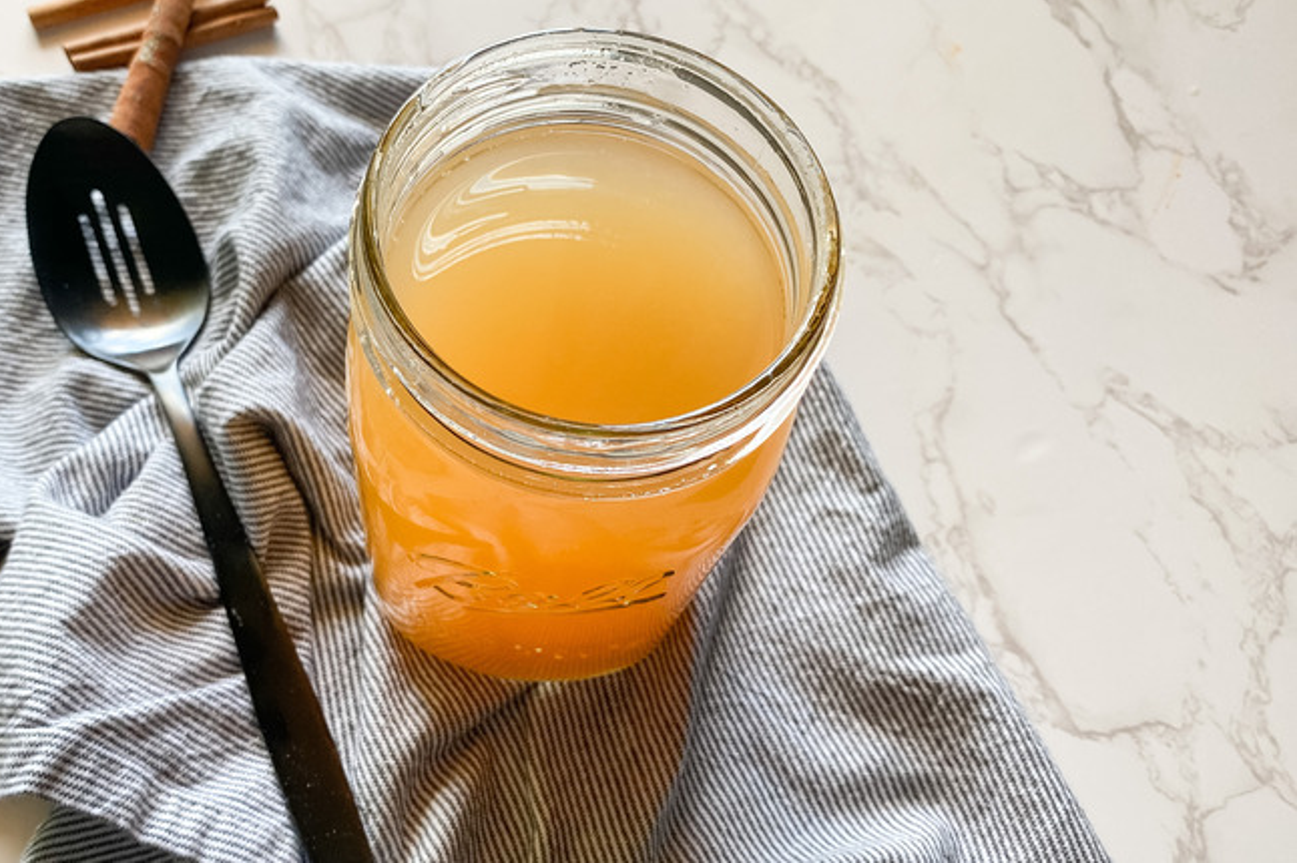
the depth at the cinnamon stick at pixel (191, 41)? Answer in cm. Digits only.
59.7

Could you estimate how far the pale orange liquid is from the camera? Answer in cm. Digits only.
45.6

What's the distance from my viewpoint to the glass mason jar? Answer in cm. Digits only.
43.4

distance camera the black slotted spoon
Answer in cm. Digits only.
55.1

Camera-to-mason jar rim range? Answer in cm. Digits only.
44.8

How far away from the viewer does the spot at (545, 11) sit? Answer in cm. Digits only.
61.5

